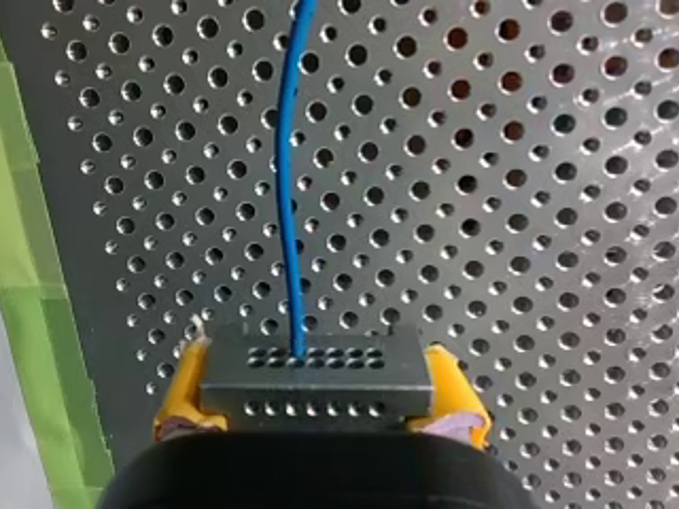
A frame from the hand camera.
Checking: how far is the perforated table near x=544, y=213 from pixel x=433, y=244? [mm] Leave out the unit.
49
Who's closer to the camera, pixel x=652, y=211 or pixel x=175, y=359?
pixel x=652, y=211
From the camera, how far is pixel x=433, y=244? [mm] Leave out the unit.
293
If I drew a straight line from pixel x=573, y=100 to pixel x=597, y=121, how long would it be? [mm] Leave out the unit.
13
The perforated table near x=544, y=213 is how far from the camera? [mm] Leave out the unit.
284
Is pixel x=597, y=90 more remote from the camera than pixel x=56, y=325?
no
